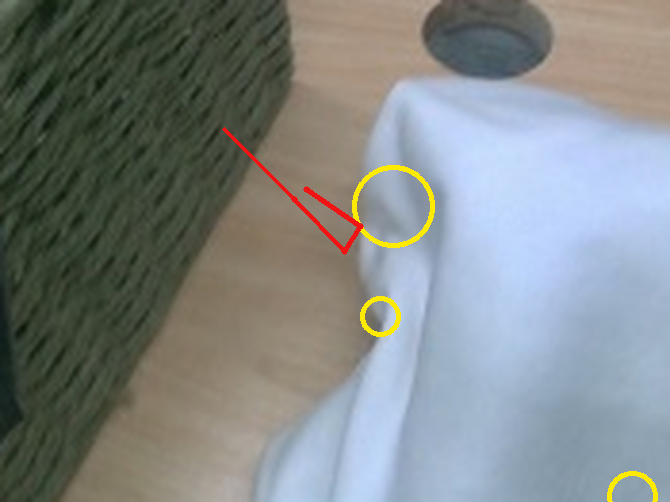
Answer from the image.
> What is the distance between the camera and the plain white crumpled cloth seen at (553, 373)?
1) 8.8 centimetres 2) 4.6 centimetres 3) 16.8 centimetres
3
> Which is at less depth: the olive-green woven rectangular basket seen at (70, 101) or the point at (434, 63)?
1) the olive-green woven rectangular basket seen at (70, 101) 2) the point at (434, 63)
1
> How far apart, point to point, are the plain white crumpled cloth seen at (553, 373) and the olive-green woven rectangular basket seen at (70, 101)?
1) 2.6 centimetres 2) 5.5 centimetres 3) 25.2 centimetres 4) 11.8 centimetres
4
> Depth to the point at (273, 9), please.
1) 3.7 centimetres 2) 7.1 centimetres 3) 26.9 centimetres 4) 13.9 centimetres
3
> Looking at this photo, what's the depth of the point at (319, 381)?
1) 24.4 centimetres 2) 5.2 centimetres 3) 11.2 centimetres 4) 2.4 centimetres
1
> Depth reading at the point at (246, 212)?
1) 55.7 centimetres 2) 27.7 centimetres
2
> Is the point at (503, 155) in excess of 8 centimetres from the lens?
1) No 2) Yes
2
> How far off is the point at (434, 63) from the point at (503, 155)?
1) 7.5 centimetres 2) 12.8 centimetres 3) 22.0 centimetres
2
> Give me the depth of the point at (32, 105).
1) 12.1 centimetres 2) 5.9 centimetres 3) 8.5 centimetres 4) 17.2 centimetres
4
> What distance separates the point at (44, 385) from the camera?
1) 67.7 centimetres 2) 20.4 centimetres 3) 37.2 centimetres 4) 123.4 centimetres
2
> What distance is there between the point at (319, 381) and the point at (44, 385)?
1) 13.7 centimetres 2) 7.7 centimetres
2
